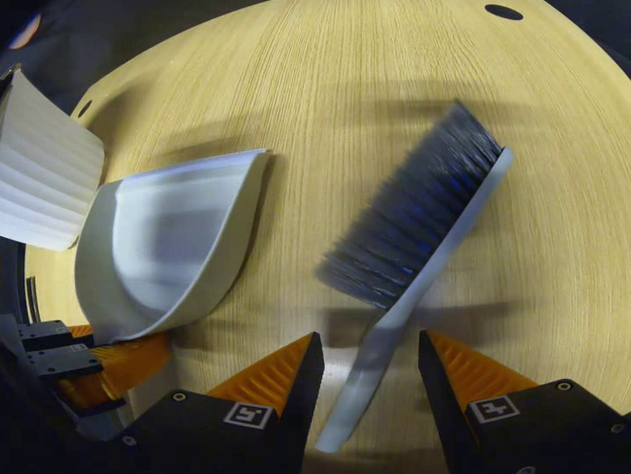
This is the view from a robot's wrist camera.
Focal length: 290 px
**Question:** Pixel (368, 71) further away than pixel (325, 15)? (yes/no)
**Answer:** no

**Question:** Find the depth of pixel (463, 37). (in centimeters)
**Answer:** 17.7 centimeters

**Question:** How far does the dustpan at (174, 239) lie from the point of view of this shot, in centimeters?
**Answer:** 21.0 centimeters

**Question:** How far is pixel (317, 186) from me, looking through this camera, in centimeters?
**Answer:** 18.4 centimeters

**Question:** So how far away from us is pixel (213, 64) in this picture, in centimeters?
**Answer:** 26.2 centimeters

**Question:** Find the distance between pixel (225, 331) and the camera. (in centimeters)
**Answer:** 18.2 centimeters

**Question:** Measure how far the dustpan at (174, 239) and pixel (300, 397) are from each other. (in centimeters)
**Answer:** 17.4 centimeters

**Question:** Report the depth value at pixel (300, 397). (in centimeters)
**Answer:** 9.2 centimeters

